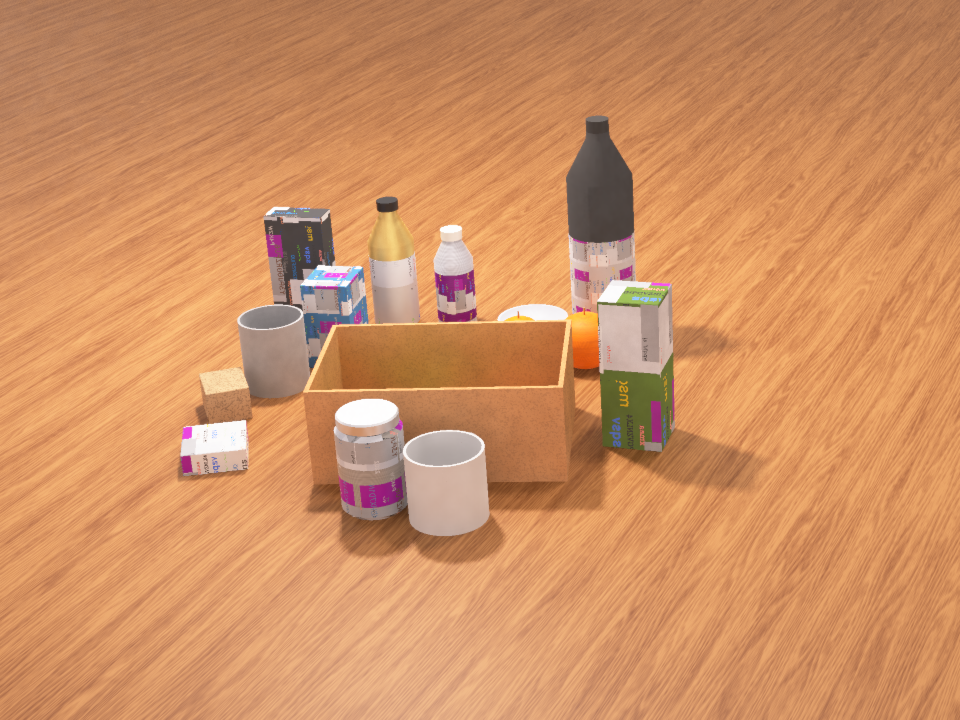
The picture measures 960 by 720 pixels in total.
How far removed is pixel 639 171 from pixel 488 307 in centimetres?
65.2

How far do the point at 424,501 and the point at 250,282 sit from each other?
2.858 feet

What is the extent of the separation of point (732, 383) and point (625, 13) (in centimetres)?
213.8

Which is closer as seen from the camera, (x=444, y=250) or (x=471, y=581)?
(x=471, y=581)

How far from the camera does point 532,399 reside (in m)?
1.987

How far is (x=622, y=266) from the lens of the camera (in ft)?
7.619

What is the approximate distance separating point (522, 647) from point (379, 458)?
1.048 feet

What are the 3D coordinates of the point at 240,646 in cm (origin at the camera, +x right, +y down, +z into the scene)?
(-24.0, 28.7, 174.8)

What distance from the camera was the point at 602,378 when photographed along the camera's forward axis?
2.063 metres

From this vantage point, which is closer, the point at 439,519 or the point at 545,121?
the point at 439,519

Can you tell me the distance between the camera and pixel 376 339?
2.189 meters

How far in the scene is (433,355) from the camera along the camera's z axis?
86.24 inches

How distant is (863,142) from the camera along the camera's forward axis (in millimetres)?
3138

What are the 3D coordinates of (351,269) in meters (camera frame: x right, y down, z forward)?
(-0.174, -0.123, 2.366)

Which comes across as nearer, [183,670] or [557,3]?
[183,670]

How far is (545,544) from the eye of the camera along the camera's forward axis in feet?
6.217

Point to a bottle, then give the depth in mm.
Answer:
[599,217], 2287 mm

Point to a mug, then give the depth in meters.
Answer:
(448, 487), 1.902 meters

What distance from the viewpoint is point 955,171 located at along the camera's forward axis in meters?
2.957
